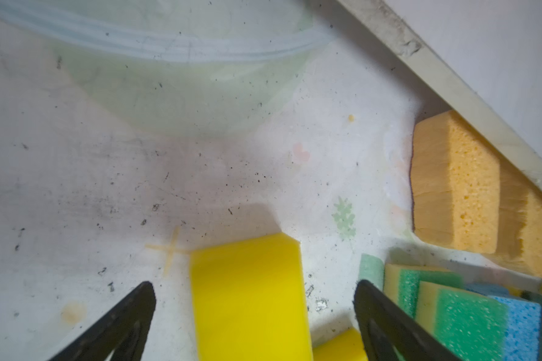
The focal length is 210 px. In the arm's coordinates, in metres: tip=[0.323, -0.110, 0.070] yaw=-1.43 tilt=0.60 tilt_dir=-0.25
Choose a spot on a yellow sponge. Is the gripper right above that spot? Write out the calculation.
Yellow sponge: pixel (249, 301)
Where the gripper would land: (240, 270)
Error right in the image: about 0.006 m
Error up in the image: about -0.018 m
Image right, in the arm's axes = (cos(yaw), sin(yaw)) = (cos(-1.43), sin(-1.43)) = (0.140, -0.990)
Image up, in the arm's axes = (-sin(yaw), cos(yaw)) = (0.990, 0.140)
Move = error right * image right + error up * image up = 0.006 * (0.140, -0.990) + (-0.018) * (0.990, 0.140) = (-0.017, -0.008) m
New position = tip + move = (0.323, -0.110) + (-0.017, -0.008) = (0.306, -0.118) m
Length of the move = sqrt((-0.017)^2 + (-0.008)^2) = 0.019 m
Lined up (within 0.02 m)? 0.019 < 0.02, so yes
